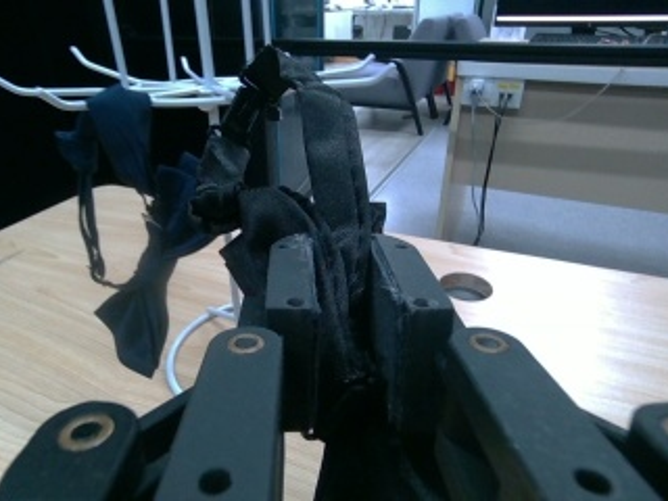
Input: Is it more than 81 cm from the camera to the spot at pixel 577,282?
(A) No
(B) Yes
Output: (A)
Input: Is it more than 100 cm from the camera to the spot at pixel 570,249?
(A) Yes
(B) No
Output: (A)
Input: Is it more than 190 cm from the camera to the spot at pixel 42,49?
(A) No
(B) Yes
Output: (A)
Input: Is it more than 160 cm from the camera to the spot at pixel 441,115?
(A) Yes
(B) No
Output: (A)
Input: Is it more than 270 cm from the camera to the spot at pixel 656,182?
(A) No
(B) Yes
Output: (A)
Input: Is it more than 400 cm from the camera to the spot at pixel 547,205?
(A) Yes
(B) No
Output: (B)
